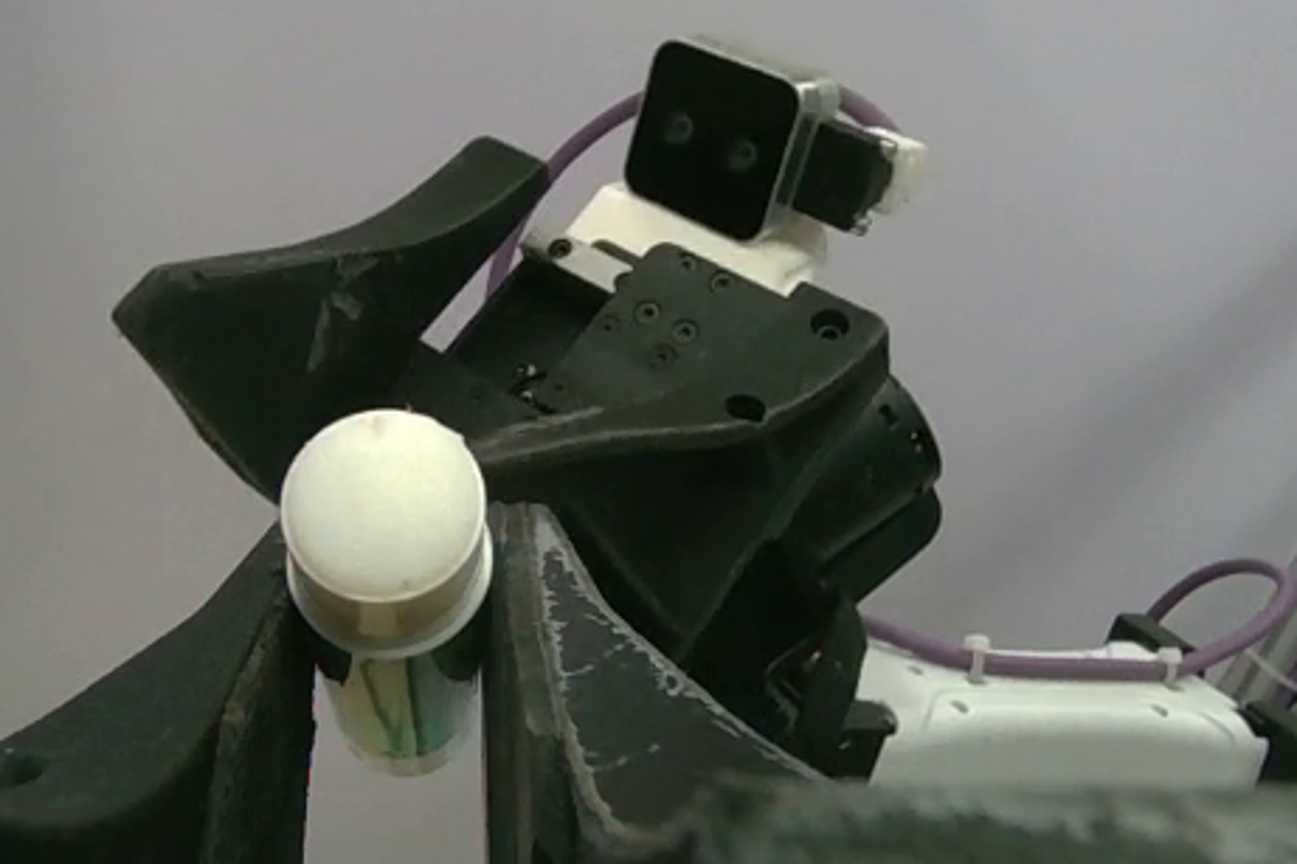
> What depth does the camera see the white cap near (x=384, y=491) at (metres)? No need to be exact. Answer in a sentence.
The camera is 0.11 m from the white cap near (x=384, y=491).
